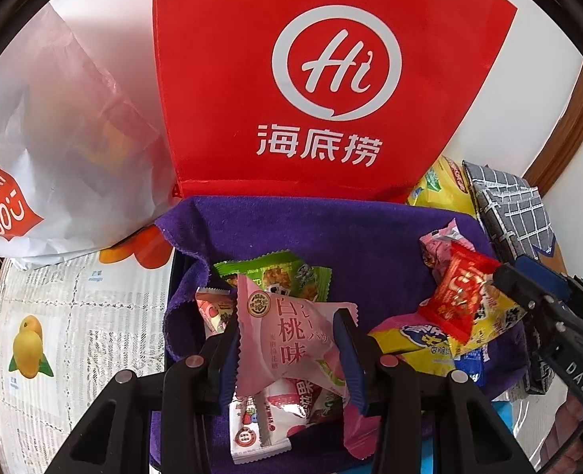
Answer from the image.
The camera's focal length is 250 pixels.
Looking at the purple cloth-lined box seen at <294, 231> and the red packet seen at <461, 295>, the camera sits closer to the red packet.
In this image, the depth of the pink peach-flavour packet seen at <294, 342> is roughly 10.0 cm.
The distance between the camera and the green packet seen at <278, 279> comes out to 13.8 cm.
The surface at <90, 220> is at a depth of 14.8 cm.
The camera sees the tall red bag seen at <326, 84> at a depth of 13.4 cm.
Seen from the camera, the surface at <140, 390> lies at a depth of 5.9 cm.
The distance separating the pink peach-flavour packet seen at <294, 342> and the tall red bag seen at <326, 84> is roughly 15.0 cm.
